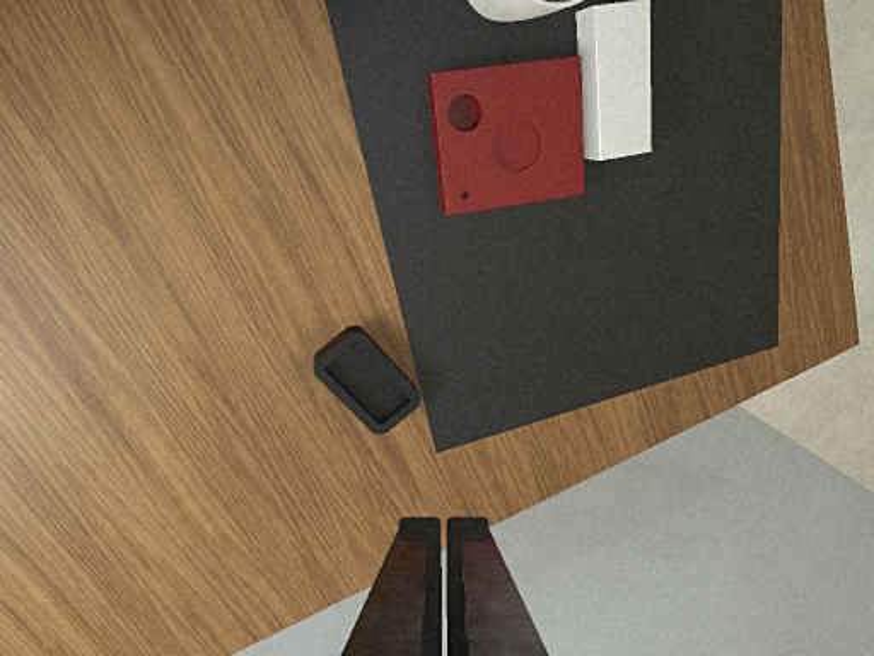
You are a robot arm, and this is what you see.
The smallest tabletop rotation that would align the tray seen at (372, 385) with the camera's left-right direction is 52 deg.
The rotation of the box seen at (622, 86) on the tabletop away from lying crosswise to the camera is 82 deg.
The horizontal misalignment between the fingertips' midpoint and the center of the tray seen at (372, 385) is 5 inches.
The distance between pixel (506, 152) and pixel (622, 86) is 3 inches.
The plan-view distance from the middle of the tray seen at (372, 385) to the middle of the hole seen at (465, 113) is 8 inches.
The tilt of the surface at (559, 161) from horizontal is 0 deg.
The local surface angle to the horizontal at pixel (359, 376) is 0 deg.
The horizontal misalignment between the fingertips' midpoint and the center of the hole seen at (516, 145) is 5 inches.
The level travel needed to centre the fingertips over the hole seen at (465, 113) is 5 inches.
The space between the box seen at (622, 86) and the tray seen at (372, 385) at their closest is 8 inches.
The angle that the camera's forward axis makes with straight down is 23 deg.
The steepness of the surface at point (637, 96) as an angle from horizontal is 0 deg.
